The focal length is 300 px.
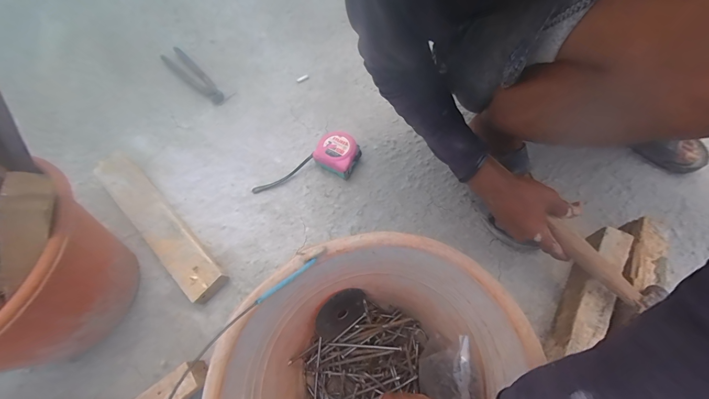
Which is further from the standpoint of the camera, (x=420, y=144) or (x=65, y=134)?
(x=65, y=134)

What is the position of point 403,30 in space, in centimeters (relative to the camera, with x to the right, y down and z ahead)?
(4.8, -16.4, 29.3)

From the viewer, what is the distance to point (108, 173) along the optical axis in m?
0.579

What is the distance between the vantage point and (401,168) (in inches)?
23.51

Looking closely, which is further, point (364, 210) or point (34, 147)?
point (34, 147)

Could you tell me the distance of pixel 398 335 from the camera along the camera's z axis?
43.3 centimetres

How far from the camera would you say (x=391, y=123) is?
64.8cm

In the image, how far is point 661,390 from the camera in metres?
0.160

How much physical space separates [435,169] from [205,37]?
2.312 ft

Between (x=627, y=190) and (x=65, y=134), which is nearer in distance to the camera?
(x=627, y=190)

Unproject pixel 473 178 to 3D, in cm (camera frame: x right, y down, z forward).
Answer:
(17.2, -3.1, 43.5)

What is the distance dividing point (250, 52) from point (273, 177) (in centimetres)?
40.8

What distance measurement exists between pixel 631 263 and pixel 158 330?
28.59 inches

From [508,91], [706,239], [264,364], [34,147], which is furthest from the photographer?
[34,147]

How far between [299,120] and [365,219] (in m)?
0.281

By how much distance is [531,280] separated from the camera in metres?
0.488

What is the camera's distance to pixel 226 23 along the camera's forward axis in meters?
0.845

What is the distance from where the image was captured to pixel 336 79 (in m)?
0.725

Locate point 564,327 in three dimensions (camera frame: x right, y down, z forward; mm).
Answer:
(291, 178, 418)

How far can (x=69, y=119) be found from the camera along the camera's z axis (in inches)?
27.99

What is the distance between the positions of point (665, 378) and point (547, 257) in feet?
1.264

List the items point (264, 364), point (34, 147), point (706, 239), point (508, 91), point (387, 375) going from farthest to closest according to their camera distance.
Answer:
point (34, 147)
point (706, 239)
point (387, 375)
point (264, 364)
point (508, 91)

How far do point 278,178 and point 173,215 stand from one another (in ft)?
0.647
